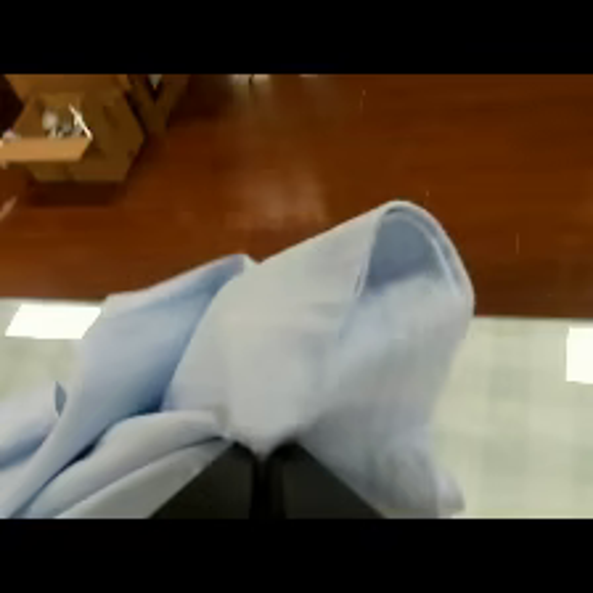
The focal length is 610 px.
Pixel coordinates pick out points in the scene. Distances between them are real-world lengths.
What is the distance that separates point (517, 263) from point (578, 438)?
1.067 metres

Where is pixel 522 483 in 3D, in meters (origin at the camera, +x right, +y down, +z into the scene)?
(0.240, 0.138, 0.550)

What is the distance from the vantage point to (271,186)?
6.586 ft

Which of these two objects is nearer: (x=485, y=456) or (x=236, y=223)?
(x=485, y=456)

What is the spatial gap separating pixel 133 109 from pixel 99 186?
35.1cm

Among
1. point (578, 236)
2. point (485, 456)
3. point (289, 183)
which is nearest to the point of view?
point (485, 456)

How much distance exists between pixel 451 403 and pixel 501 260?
1.059m

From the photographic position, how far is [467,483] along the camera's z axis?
1.846 ft

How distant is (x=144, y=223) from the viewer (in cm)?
208.5

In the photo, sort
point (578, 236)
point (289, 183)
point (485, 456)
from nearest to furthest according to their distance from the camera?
point (485, 456) < point (578, 236) < point (289, 183)

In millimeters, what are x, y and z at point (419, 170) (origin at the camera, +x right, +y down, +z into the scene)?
(488, -480, 1826)

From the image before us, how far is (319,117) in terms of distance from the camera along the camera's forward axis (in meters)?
2.131

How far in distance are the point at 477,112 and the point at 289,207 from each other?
65.0 cm

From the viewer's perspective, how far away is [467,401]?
605 mm

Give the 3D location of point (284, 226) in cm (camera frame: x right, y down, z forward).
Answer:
(8.5, -32.3, 187.7)

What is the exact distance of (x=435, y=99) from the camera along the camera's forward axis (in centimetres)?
199.1

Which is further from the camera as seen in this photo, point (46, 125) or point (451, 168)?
point (46, 125)

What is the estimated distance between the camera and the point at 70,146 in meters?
2.297

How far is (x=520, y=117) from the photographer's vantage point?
1822mm

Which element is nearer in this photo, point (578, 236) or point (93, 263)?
point (578, 236)

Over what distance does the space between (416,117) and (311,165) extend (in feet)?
1.212

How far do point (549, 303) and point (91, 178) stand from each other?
1693 millimetres

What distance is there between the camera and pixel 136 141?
238.6 cm
